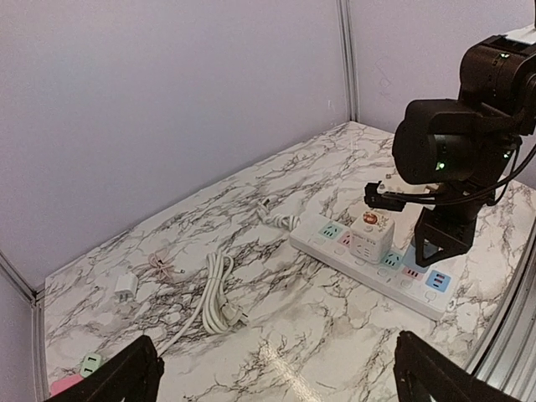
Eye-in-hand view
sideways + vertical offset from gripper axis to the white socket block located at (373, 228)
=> right 15 cm, down 11 cm
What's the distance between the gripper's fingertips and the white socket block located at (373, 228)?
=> roughly 35 cm
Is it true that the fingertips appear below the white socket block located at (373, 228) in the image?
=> yes
